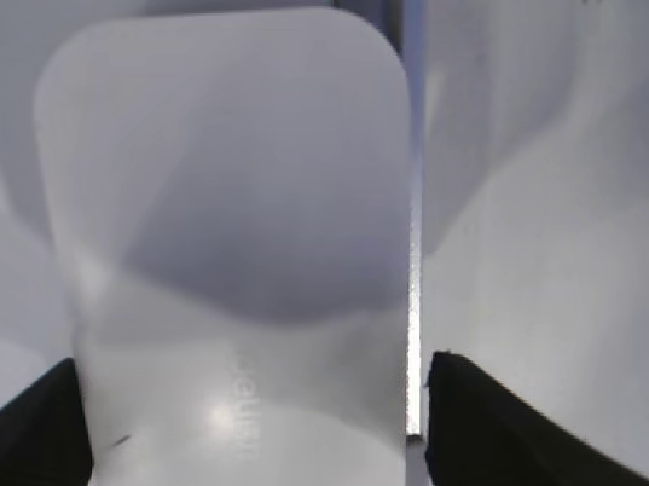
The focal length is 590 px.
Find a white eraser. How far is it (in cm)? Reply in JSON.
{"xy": [227, 242], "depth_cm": 10.0}
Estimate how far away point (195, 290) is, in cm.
10.3
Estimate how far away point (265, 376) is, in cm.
10.8
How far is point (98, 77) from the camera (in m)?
0.096
